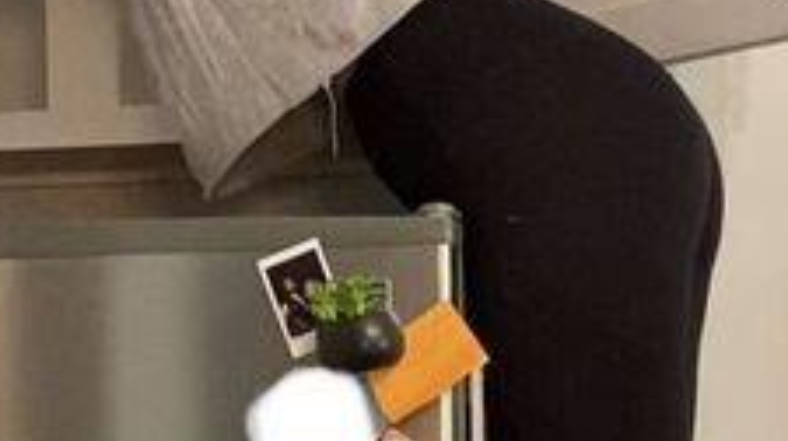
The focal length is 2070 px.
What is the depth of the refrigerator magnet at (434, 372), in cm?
154.3
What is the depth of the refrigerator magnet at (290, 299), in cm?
155.5
